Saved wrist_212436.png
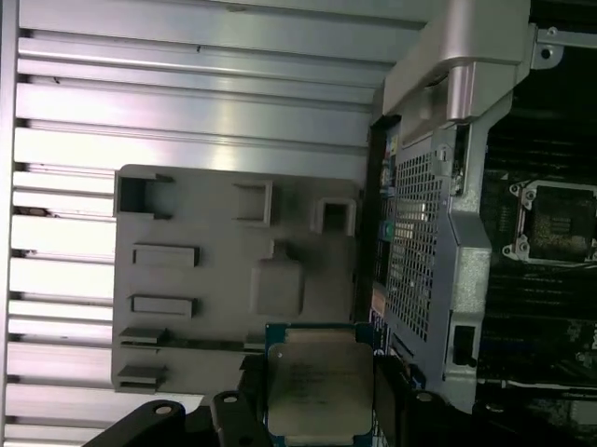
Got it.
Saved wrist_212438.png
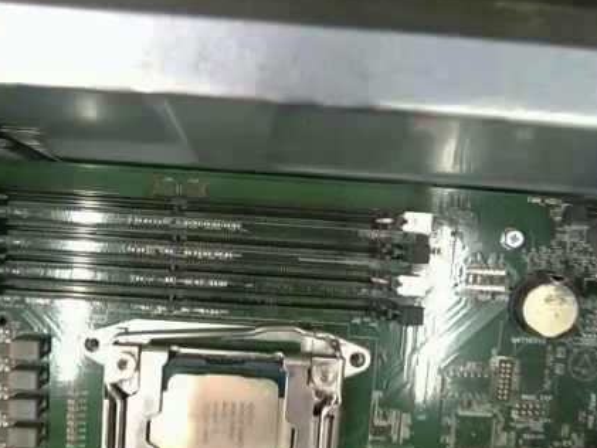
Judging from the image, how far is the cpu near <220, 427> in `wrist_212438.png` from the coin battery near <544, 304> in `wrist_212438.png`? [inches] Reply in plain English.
Looks like 4.9 inches.

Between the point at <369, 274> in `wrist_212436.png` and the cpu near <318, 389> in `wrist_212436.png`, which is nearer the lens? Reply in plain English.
That would be the cpu near <318, 389> in `wrist_212436.png`.

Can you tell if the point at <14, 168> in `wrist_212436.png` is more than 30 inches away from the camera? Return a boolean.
False

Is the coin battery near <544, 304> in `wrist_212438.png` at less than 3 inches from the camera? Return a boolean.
False

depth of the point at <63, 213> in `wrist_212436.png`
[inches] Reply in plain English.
13.2 inches, roughly.

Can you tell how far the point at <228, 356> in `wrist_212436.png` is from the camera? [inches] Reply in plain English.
I'd say 13.3 inches.

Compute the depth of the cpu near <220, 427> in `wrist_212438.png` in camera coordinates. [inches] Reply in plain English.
The depth is 7.5 inches.

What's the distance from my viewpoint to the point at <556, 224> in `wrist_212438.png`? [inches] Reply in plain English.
Around 8.4 inches.

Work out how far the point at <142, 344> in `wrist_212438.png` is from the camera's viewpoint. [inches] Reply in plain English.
Maybe 7.6 inches.

